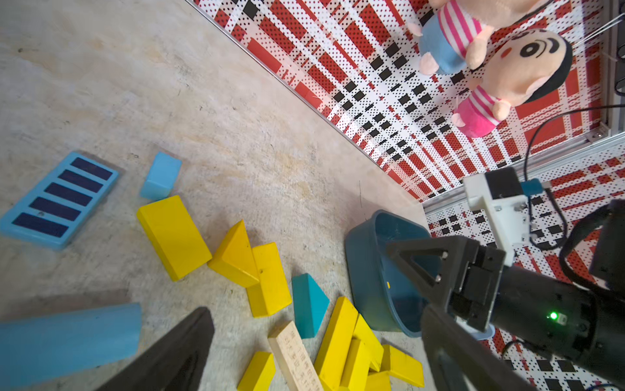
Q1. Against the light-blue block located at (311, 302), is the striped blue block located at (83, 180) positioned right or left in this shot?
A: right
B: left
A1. B: left

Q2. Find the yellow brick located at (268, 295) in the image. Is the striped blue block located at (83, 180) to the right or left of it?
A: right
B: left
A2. B: left

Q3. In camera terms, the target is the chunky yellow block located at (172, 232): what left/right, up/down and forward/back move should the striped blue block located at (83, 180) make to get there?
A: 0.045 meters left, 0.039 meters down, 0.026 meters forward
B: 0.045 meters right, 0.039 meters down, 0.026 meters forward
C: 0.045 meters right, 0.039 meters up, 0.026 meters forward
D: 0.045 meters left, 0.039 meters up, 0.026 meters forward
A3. B: 0.045 meters right, 0.039 meters down, 0.026 meters forward

